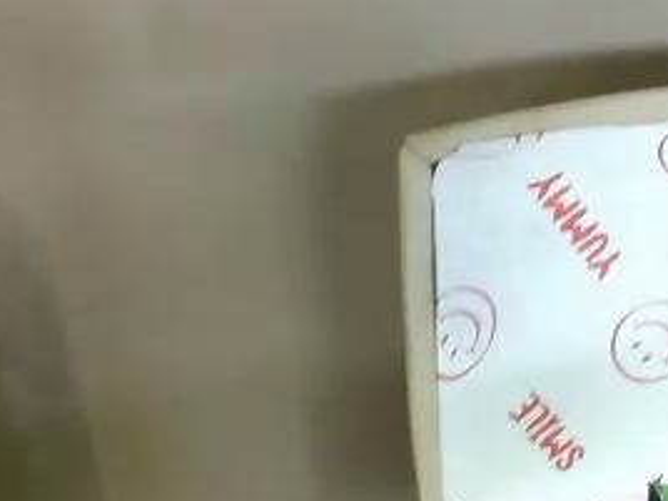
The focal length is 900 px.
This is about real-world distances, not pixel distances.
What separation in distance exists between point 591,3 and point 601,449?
0.302 feet

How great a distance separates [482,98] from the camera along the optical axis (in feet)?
0.537

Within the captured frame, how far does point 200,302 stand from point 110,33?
5.3 centimetres

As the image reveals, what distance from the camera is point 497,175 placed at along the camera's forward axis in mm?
167

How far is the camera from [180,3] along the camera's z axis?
0.158 metres

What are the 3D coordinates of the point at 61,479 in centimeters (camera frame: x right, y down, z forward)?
(-5.8, 4.8, 18.0)

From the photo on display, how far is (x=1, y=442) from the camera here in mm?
177

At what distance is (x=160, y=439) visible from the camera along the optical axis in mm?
178

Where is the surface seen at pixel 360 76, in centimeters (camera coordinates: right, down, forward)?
(0.5, -3.2, 16.2)

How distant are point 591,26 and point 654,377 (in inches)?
2.90

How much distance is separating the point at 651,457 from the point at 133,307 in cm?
11.3

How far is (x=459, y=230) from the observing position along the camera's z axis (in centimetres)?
16.9

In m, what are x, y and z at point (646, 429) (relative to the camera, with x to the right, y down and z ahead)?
(0.066, 0.039, 0.182)

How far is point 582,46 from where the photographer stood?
0.532ft

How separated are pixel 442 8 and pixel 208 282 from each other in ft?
0.221

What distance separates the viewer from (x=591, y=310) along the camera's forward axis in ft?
0.573

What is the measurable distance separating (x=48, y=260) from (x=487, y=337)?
87 millimetres

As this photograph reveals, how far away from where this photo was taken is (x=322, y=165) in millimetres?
166
